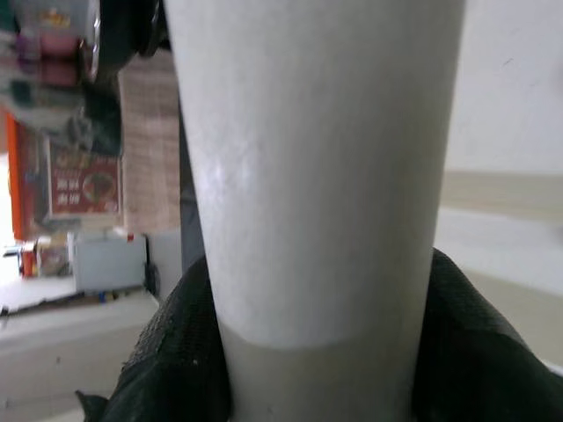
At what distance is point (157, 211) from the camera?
1094 mm

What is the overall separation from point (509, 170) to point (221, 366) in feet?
0.535

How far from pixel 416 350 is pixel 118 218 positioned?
1139 millimetres

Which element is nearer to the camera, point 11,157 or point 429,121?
point 429,121

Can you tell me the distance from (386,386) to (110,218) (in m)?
1.142

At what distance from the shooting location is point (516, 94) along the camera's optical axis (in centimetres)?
16.3

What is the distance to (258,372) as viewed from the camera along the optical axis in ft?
0.199

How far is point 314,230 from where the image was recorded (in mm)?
53

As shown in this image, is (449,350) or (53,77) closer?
(449,350)

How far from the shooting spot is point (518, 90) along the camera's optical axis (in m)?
0.163

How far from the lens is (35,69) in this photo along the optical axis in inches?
38.94

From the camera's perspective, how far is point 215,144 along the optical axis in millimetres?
54

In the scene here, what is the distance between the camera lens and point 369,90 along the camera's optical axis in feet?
0.163

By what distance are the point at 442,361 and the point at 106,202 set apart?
1130 millimetres

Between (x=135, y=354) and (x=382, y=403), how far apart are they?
0.043 m

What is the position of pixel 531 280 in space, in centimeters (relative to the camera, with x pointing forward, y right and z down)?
(15.3, 10.7, 3.0)

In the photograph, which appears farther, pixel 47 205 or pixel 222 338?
pixel 47 205

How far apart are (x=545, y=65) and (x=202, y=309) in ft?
0.573

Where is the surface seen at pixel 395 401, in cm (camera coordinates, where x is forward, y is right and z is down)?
(6.3, 2.0, 3.4)

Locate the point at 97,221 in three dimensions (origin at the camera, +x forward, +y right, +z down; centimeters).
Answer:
(105.8, -55.5, 3.6)

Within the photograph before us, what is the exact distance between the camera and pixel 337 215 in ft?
0.172
